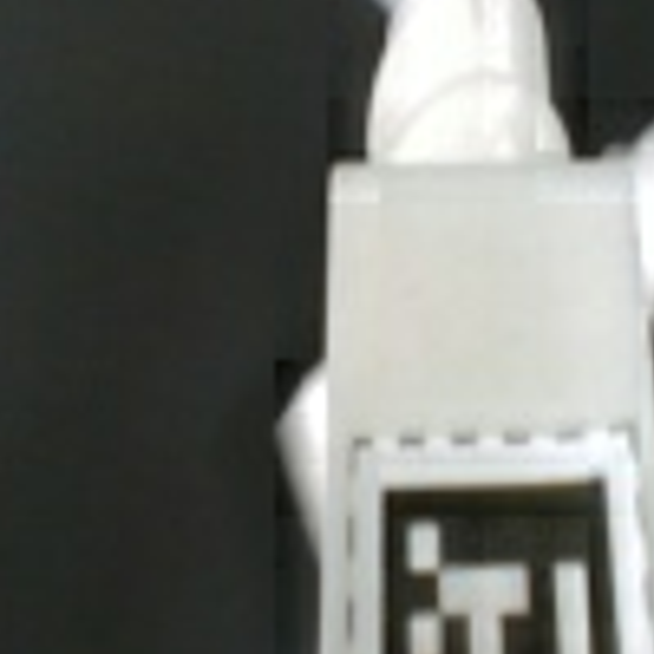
<question>Distance of the point at <277, 356> from the lens in mm?</question>
<answer>about 234mm</answer>
<question>Next, the distance between the point at <186, 428> and the point at <81, 291>. Give it in mm.</question>
<answer>about 29mm</answer>
<question>Guess how far the point at <35, 22> is from the lens. Give it in mm.</question>
<answer>about 247mm</answer>
<question>I'd like the distance from the camera to the point at <120, 408>. Give it in mm.</question>
<answer>about 233mm</answer>
<question>please estimate depth for the point at <271, 206>
Give it in mm.</question>
<answer>about 239mm</answer>
<question>Need depth of the point at <291, 480> from the camera. Give it in mm.</question>
<answer>about 226mm</answer>
